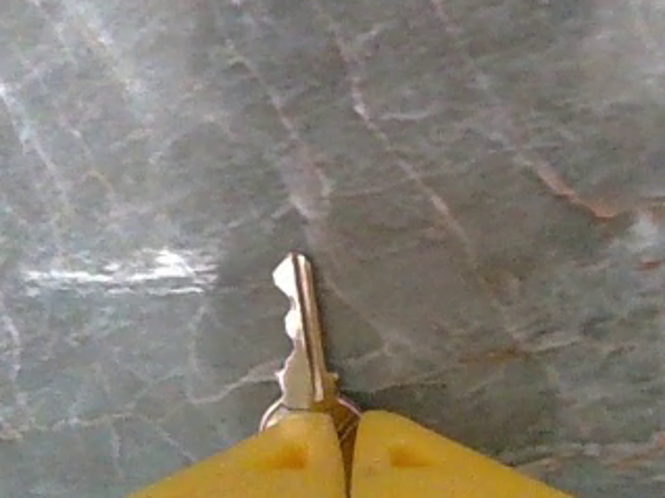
which of pixel (x=641, y=105) and pixel (x=80, y=457) does the camera see from farther away Pixel (x=80, y=457).
Quick one: depth of the key at (x=301, y=334)? Round it. 9 cm.
How far is pixel (x=465, y=203) from me, looking through this camera? Round it. 9 cm.
I'd like the distance from the camera to pixel (x=411, y=415). Round it. 10 cm.
How far back from the lens is pixel (x=211, y=359)? Round it. 10 cm.
How far away does pixel (x=1, y=142) sit from the point where this was shot? Round it. 9 cm.
What is the distance between the camera and pixel (x=405, y=217)? Round it. 9 cm.
